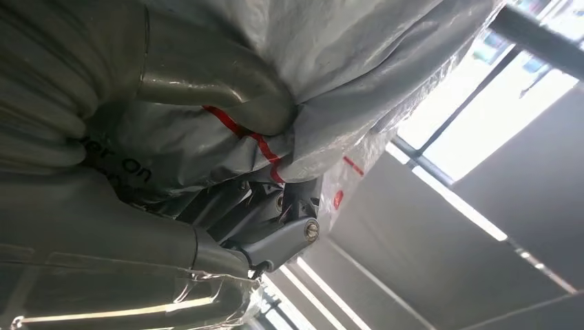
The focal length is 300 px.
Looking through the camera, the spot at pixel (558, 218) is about 1.95 m away.
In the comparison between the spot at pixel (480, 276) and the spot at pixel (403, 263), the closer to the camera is the spot at pixel (480, 276).
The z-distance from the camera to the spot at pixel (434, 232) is 2.44 m.
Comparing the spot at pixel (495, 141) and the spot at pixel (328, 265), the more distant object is the spot at pixel (328, 265).
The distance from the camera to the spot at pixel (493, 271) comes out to 2.26 m.
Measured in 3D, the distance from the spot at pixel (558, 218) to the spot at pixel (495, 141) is 0.64 m.
